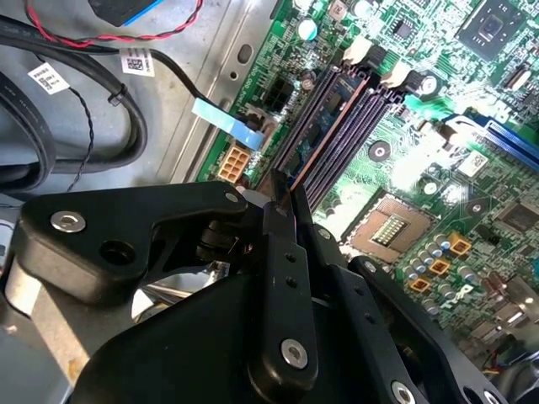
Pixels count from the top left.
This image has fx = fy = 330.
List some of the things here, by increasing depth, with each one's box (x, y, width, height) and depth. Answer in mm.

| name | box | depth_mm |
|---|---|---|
| black cable | [0, 72, 56, 121] | 171 |
| black cable | [0, 16, 147, 177] | 171 |
| green motherboard | [230, 0, 309, 348] | 193 |
| black cable | [141, 287, 42, 19] | 230 |
| red and black wire | [482, 350, 19, 25] | 230 |

